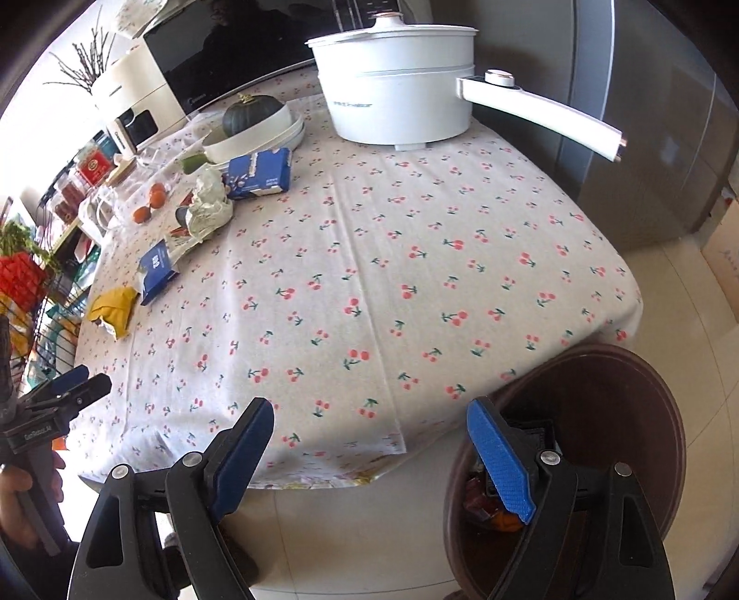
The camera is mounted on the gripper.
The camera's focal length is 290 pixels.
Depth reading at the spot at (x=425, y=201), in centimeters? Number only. 26.9
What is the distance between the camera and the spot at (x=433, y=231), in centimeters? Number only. 24.6
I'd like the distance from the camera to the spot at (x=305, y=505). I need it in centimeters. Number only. 43.2
